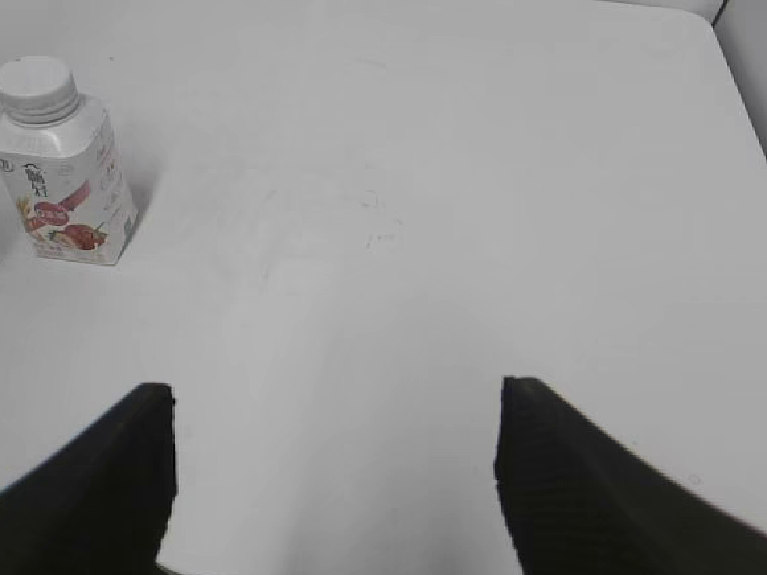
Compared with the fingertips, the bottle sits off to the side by 15.4 cm left.
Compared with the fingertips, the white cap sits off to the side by 15.6 cm left.
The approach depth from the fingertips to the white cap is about 26.5 cm.
